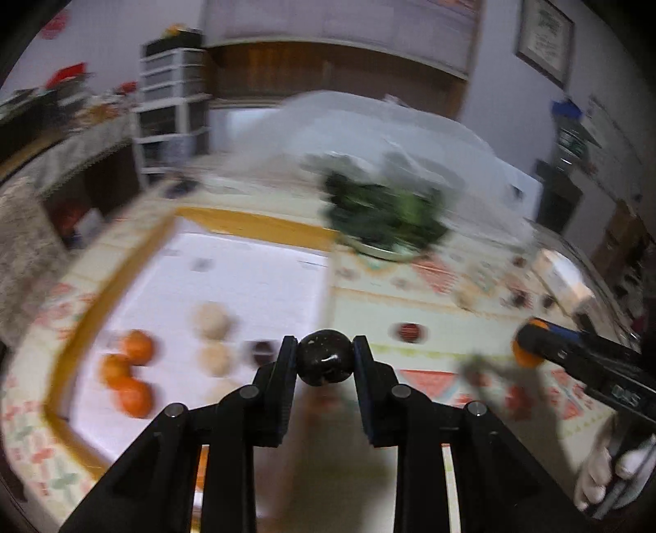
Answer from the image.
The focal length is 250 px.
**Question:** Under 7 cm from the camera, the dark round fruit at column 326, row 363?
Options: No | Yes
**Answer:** No

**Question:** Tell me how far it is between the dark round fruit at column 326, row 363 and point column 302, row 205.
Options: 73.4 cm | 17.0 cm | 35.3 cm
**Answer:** 35.3 cm

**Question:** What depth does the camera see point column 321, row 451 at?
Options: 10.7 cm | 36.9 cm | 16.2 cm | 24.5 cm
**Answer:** 16.2 cm

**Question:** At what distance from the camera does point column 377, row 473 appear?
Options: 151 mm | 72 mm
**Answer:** 151 mm

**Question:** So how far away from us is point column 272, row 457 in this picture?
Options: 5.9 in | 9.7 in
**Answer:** 5.9 in

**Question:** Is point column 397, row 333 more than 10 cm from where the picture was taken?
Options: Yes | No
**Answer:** Yes

